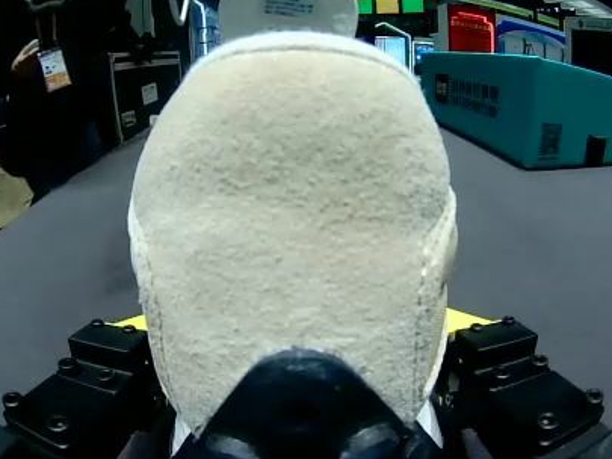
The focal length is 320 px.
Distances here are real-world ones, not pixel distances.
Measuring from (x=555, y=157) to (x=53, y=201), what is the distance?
630mm

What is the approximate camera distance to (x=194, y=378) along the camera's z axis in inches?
2.32

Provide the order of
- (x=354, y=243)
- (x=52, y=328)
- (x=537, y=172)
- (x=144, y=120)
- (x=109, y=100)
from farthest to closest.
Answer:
(x=144, y=120) > (x=109, y=100) > (x=537, y=172) > (x=52, y=328) > (x=354, y=243)

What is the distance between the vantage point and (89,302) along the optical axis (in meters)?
0.16

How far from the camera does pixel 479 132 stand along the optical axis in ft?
1.37

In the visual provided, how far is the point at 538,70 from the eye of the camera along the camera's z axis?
0.26 m

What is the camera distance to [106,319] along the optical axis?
15.1 cm

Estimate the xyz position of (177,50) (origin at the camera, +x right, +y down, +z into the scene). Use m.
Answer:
(-1.087, -1.472, 2.224)

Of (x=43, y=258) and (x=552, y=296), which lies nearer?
(x=552, y=296)

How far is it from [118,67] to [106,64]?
12.2cm

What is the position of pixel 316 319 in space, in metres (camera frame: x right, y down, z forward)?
(0.002, 0.016, 0.054)

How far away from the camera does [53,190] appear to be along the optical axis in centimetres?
32.9

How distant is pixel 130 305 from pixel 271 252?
15.0 cm

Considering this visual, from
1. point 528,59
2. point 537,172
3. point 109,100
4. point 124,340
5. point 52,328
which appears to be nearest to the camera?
point 124,340

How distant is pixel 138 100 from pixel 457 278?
2.28 metres

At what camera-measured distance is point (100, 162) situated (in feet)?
1.41

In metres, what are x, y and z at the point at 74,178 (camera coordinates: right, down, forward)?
(-0.329, -0.062, 0.366)

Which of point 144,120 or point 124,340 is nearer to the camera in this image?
point 124,340

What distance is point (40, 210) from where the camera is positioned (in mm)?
278

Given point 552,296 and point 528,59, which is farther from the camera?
point 528,59

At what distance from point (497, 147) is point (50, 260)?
20.59 inches

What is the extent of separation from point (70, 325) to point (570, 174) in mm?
520

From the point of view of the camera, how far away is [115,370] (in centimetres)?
6.7
